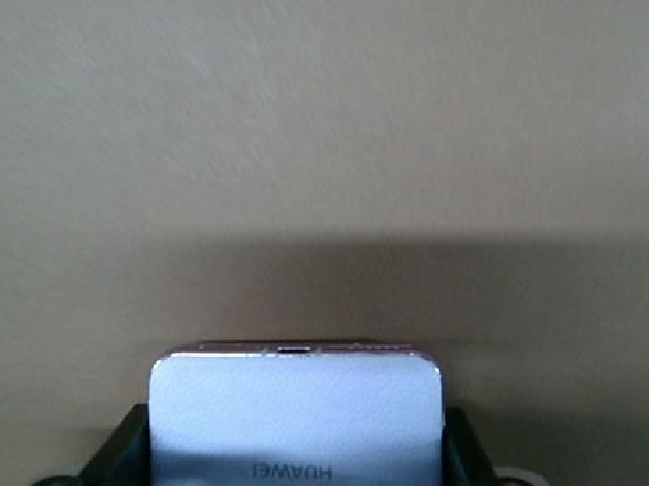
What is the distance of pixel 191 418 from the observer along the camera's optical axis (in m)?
0.133

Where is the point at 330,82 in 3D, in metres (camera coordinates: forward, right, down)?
(0.148, 0.002, -0.045)

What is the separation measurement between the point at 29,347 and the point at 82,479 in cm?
5.5

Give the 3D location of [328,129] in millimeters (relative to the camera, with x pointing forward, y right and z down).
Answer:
(149, 1, -32)

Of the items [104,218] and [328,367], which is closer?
[328,367]

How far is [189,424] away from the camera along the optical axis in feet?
0.437

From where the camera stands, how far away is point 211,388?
0.436ft

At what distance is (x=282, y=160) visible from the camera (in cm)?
15.0

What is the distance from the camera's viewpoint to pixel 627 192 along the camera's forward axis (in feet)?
0.493

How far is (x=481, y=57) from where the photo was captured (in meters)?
0.146

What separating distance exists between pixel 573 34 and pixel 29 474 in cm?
20.1

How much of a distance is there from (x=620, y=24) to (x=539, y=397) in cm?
10.8

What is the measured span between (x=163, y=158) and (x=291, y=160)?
0.036 m

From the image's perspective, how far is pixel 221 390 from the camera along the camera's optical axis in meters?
0.133

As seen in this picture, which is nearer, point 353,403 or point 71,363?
point 353,403

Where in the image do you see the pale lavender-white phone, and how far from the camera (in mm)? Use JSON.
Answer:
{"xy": [296, 451], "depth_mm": 131}

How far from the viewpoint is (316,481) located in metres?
0.131
